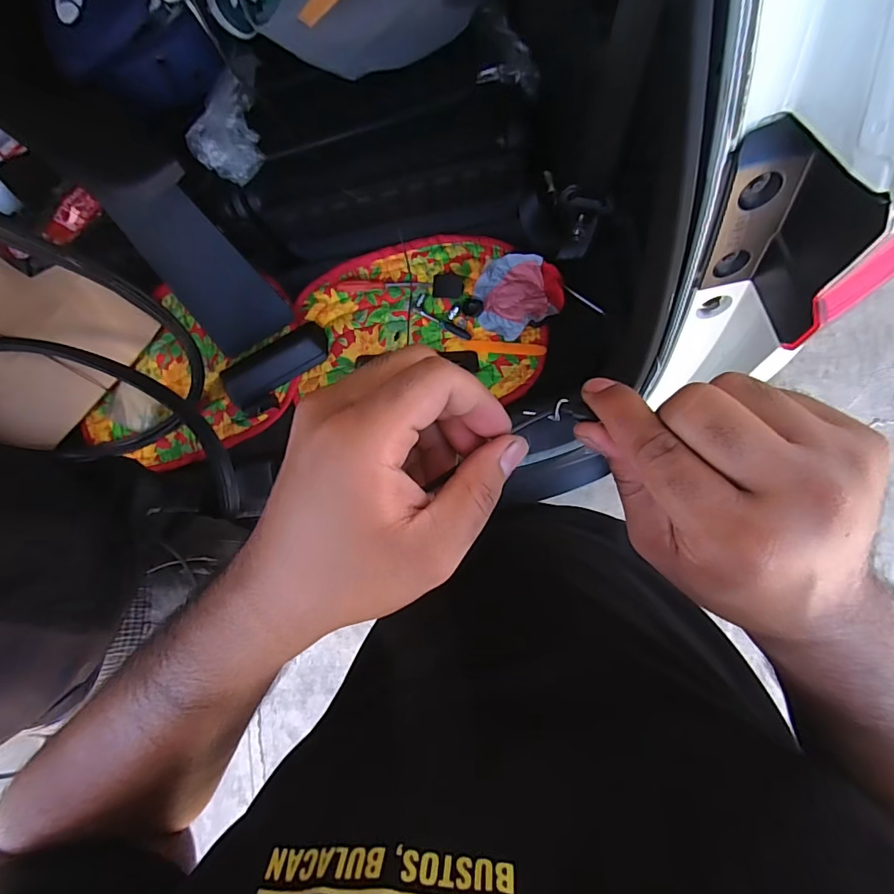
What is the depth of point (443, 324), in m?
0.880
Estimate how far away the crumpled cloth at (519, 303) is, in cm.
84.5
